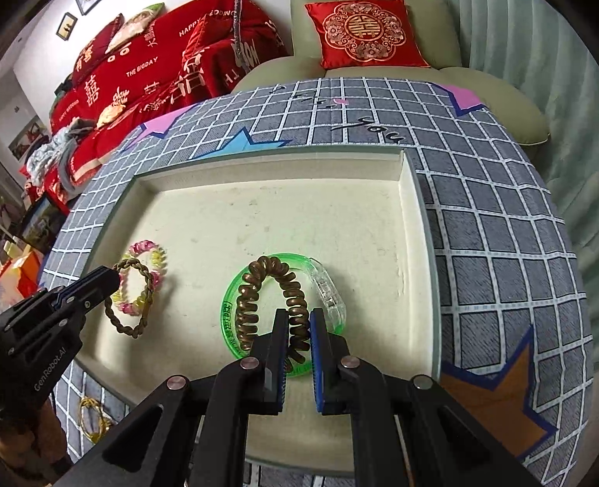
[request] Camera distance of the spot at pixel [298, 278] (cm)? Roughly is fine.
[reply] 16 cm or so.
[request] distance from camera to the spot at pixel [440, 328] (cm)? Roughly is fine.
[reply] 10 cm.
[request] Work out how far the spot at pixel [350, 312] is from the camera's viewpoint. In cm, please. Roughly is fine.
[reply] About 14 cm.
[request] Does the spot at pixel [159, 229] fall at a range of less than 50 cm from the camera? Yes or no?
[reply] yes
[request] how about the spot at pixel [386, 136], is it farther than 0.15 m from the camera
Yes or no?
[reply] yes
